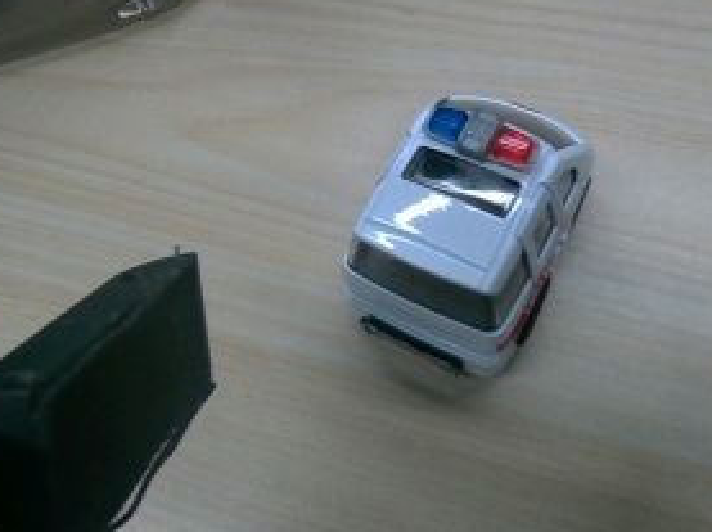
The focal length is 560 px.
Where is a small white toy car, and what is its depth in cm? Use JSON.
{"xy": [466, 219], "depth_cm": 9.6}
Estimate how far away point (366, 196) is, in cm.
14.7
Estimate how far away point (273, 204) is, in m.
0.149
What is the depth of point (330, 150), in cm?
15.5
